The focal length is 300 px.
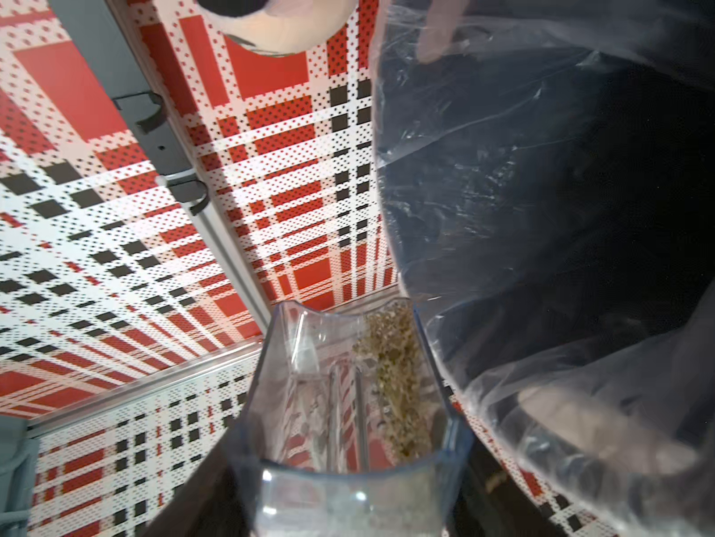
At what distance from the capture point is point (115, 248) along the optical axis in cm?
35.3

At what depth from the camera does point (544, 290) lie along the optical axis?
23.0cm

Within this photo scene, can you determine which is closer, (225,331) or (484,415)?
(484,415)

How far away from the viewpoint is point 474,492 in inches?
2.80

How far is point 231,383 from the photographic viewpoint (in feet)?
2.134

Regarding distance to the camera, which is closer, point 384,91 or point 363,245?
point 384,91

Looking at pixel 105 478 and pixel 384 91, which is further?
pixel 105 478

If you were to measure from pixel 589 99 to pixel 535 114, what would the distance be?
0.033 metres

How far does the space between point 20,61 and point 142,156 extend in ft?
0.314

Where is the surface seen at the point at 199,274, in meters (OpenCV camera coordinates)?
(-0.243, 0.008, 0.449)

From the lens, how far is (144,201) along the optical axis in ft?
1.061

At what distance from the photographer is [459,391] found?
0.204 metres

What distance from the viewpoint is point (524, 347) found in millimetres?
207

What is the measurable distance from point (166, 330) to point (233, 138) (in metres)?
0.381

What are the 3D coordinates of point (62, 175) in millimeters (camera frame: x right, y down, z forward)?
(-279, -82, 269)

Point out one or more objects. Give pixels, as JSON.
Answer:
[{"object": "clear tray", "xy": [354, 418]}]

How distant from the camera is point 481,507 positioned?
6.8cm

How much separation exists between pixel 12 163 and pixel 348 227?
0.399 metres
